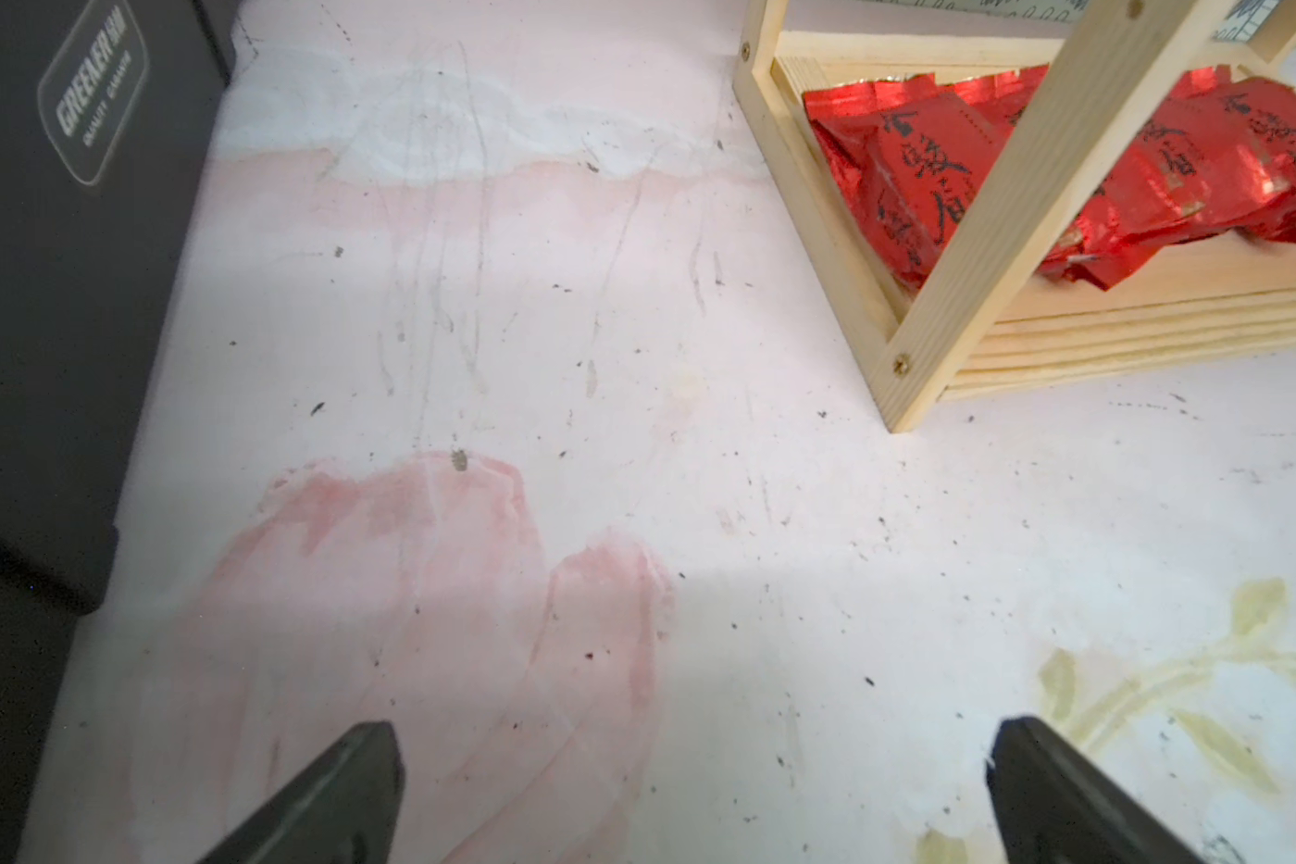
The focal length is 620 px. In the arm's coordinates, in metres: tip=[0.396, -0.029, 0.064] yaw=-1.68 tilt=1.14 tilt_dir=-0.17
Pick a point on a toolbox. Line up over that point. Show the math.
Toolbox: pixel (9, 152)
Where the gripper would land: (670, 805)
Error right in the image ~ -0.131 m
Error up in the image ~ 0.087 m
Image right, in the arm's axes = (cos(yaw), sin(yaw)) = (cos(-1.68), sin(-1.68)) = (-0.109, -0.994)
Image up, in the arm's axes = (-sin(yaw), cos(yaw)) = (0.994, -0.109)
Move = error right * image right + error up * image up = -0.131 * (-0.109, -0.994) + 0.087 * (0.994, -0.109) = (0.101, 0.121) m
Goal = tip + move = (0.396, -0.029) + (0.101, 0.121) = (0.497, 0.092) m
Distance to move = sqrt(0.101**2 + 0.121**2) = 0.158 m
Lined up to begin with (within 0.02 m)? 0.158 >= 0.02, so no
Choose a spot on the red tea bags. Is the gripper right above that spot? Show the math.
Red tea bags: pixel (1166, 171)
Where the gripper would land: (670, 805)
Error right in the image ~ 0.159 m
Error up in the image ~ 0.165 m
Image right, in the arm's axes = (cos(yaw), sin(yaw)) = (cos(-1.68), sin(-1.68)) = (-0.109, -0.994)
Image up, in the arm's axes = (-sin(yaw), cos(yaw)) = (0.994, -0.109)
Move = error right * image right + error up * image up = 0.159 * (-0.109, -0.994) + 0.165 * (0.994, -0.109) = (0.147, -0.176) m
Goal = tip + move = (0.396, -0.029) + (0.147, -0.176) = (0.543, -0.205) m
Distance to move = sqrt(0.147**2 + (-0.176)**2) = 0.229 m
Lined up (within 0.02 m)? 0.229 >= 0.02, so no
